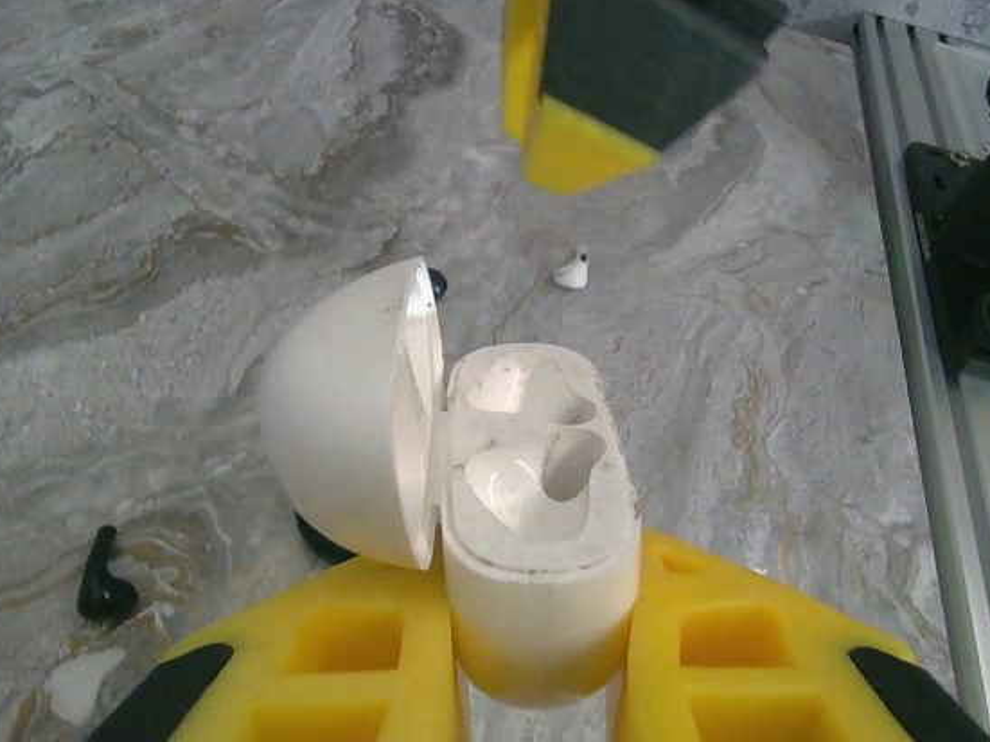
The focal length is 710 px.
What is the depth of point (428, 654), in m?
0.062
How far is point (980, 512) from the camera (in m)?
0.312
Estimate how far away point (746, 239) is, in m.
0.404
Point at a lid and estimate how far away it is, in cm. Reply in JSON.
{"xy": [353, 381], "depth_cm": 6.6}
